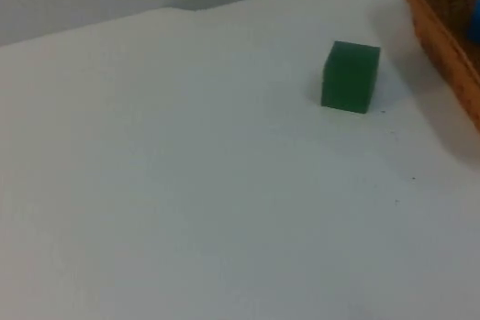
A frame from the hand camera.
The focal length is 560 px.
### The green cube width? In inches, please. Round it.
Something like 2 inches.

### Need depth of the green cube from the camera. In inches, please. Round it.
22 inches, roughly.

